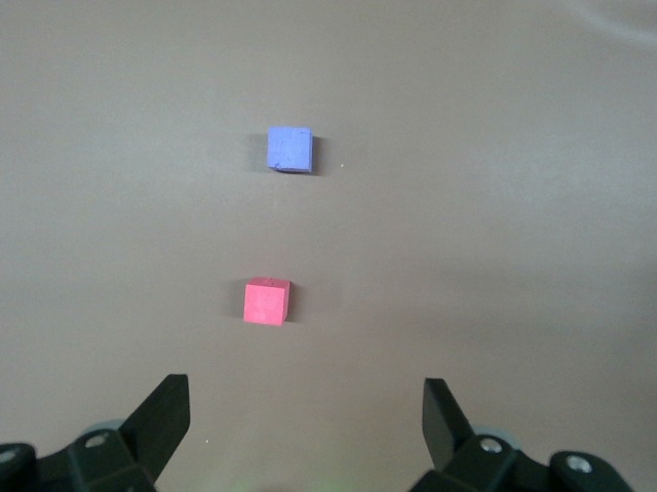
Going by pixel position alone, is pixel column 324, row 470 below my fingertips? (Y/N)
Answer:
Y.
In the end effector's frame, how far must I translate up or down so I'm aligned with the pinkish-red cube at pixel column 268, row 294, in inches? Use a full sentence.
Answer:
The up/down move of the end effector in its own frame that lines it up with the pinkish-red cube at pixel column 268, row 294 is 1.7 in down.
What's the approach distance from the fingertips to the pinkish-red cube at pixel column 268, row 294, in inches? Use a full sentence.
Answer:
Moving straight along its axis, the tool tip reaches the level of the pinkish-red cube at pixel column 268, row 294 after 17.2 in.
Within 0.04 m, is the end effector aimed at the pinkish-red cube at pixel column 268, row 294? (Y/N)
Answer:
N
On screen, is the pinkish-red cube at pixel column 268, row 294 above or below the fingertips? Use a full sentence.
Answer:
In the picture, the pinkish-red cube at pixel column 268, row 294 is above the fingertips.
